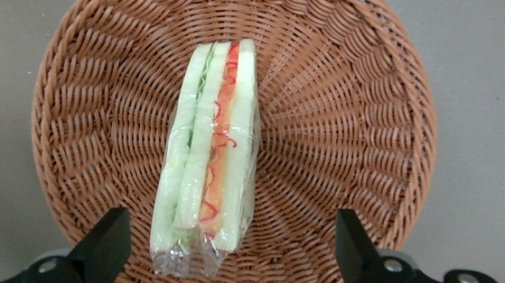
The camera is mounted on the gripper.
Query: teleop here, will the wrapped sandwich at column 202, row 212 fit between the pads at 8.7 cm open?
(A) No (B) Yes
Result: B
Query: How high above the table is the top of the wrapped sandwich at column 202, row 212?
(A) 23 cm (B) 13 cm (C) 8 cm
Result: B
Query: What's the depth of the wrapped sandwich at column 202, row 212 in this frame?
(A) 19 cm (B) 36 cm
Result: A
